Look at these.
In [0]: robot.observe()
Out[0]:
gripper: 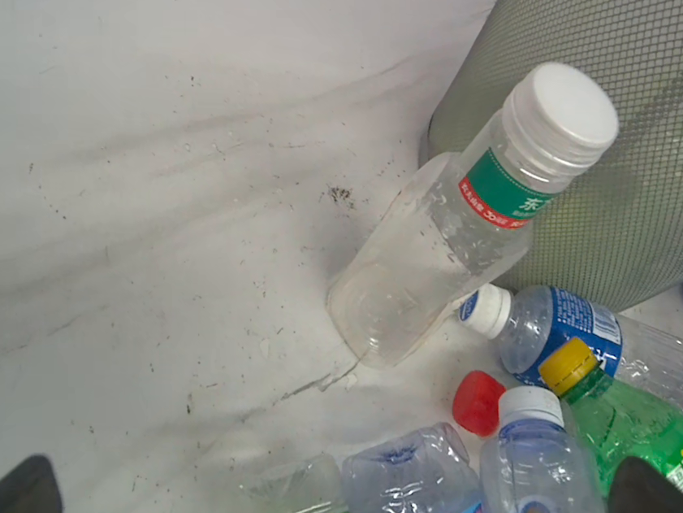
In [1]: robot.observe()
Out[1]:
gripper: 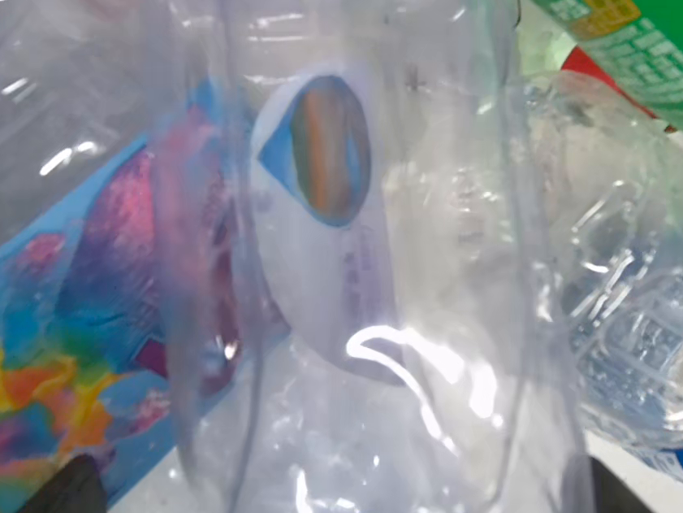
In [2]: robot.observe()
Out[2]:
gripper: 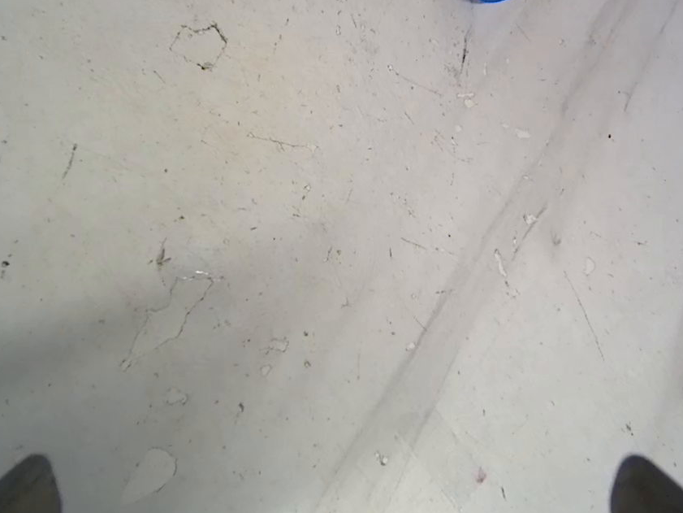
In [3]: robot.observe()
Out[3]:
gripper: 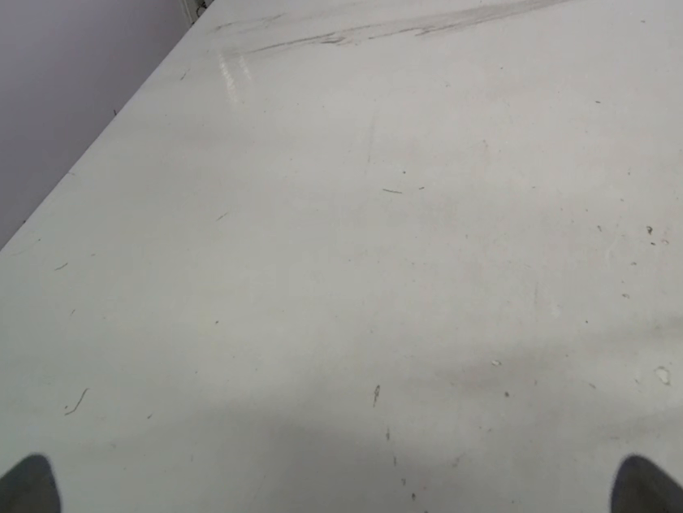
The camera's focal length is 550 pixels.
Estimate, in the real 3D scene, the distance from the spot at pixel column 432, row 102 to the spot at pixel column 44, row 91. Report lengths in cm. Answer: 24.0 cm
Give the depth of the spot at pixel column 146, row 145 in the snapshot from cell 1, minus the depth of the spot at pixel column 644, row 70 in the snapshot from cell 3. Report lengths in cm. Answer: -19.4 cm
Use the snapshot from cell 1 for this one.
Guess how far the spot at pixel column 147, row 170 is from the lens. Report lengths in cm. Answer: 9.6 cm
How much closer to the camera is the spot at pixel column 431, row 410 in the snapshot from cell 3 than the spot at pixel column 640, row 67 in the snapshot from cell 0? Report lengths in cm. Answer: 5.3 cm
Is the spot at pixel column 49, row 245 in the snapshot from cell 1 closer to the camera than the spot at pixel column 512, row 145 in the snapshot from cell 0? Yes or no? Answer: yes
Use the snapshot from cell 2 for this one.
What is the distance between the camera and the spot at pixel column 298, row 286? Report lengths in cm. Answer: 22.1 cm
